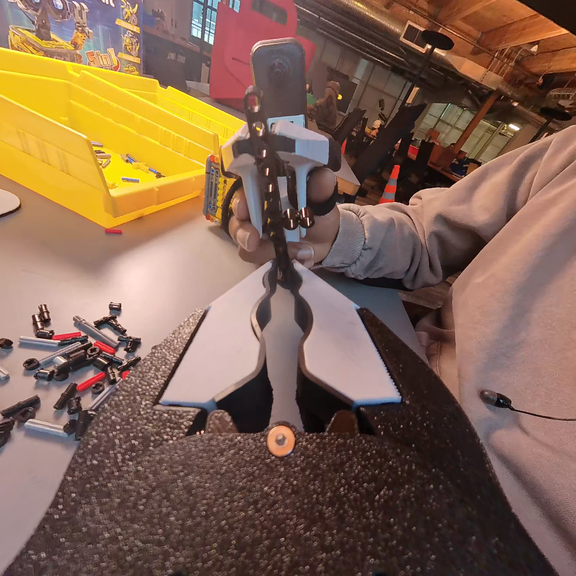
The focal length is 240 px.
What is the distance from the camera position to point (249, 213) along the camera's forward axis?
0.153m

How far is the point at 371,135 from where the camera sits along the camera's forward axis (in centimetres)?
495.2

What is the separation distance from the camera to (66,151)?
0.771 feet

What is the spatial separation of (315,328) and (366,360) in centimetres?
2.0

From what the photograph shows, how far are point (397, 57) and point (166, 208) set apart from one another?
6.862 meters

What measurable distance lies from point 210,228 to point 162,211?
0.071 meters

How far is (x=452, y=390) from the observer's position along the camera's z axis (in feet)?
0.869

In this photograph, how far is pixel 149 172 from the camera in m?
0.430

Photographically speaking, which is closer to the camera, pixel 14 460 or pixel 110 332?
pixel 14 460

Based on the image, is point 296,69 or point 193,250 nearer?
point 296,69

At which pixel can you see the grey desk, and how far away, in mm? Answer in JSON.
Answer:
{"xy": [140, 265], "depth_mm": 266}

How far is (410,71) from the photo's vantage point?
16.387ft

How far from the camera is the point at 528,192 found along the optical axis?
26.8 centimetres

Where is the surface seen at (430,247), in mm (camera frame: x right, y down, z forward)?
(203, -58, 345)

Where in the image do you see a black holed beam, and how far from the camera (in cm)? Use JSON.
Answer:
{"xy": [265, 174], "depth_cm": 10.5}

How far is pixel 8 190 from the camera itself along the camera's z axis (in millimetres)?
280

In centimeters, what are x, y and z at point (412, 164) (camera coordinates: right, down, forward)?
(171.1, -170.3, 333.3)

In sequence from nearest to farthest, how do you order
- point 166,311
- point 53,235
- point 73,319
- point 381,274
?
point 73,319 < point 166,311 < point 53,235 < point 381,274

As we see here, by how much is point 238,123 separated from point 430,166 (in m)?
3.540
